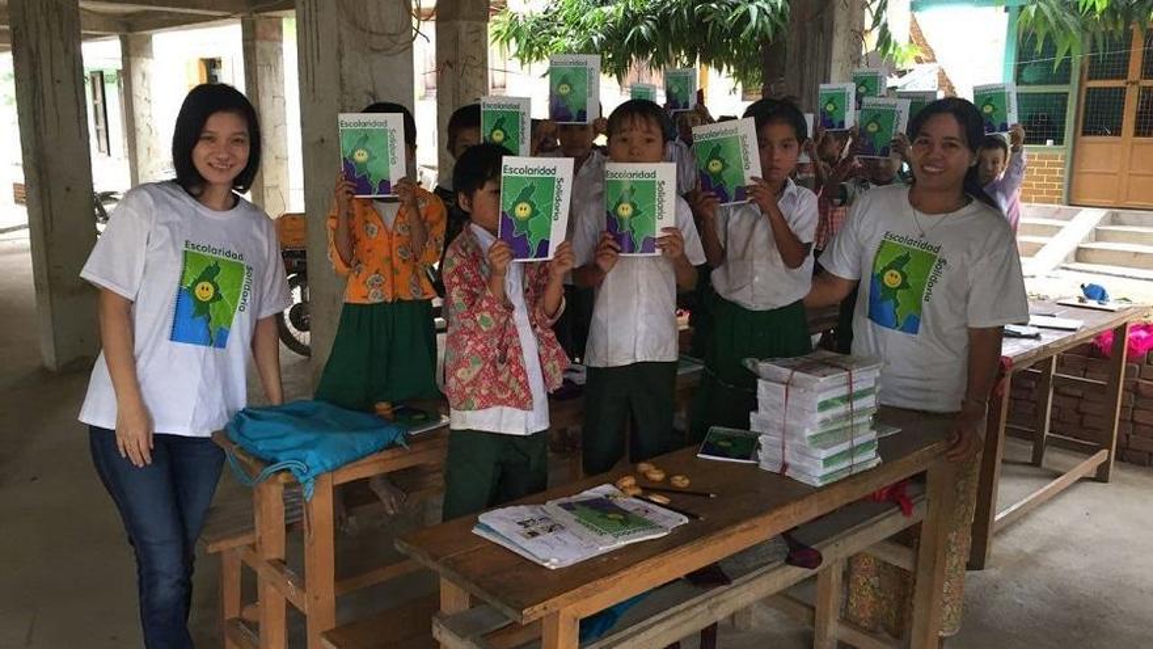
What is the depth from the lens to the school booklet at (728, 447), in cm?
243.8
